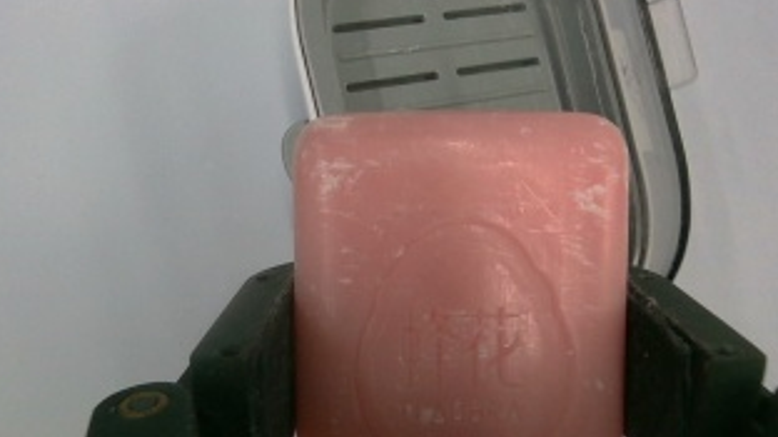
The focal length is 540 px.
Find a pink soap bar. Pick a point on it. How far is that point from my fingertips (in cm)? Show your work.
Where the fingertips would meet: at (450, 308), depth ~ 11.2 cm
Pink soap bar: at (462, 208), depth ~ 6.8 cm
Forward = object depth - fingertip depth = 6.8 - 11.2 = -4.4 cm
Right of the fingertips ~ -0.2 cm
Down from the fingertips ~ -1.5 cm
Total distance = sqrt(forward**2 + right**2 + down**2) = sqrt((-4.4)**2 + (-0.2)**2 + (-1.5)**2) = 4.7 cm
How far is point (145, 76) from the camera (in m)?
0.191
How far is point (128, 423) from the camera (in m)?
0.061
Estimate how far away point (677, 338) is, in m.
0.068
